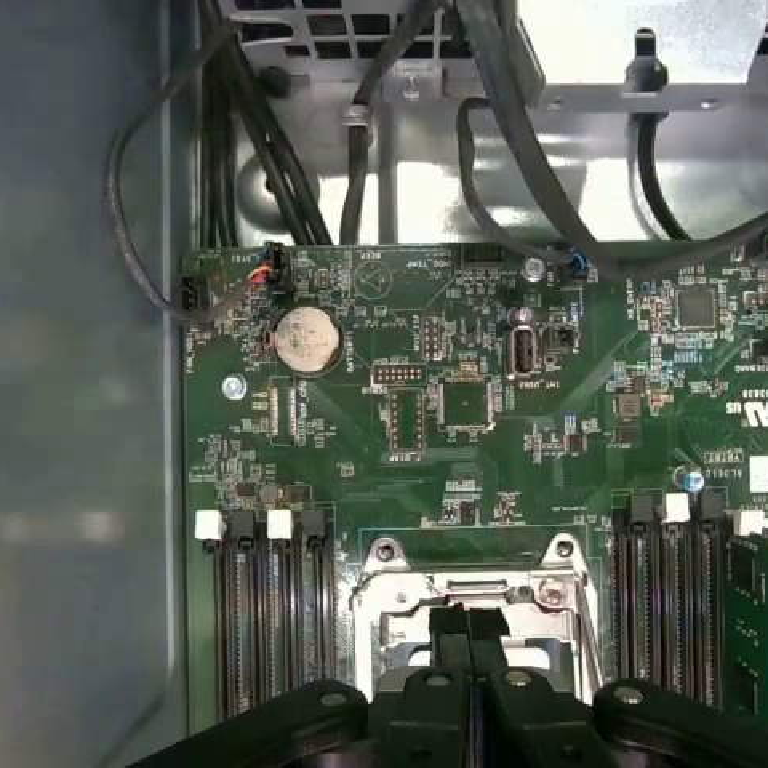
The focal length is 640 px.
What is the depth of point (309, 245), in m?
0.212
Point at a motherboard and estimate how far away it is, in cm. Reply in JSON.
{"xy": [690, 463], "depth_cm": 20.3}
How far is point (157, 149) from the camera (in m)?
0.190
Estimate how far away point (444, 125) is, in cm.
21.7
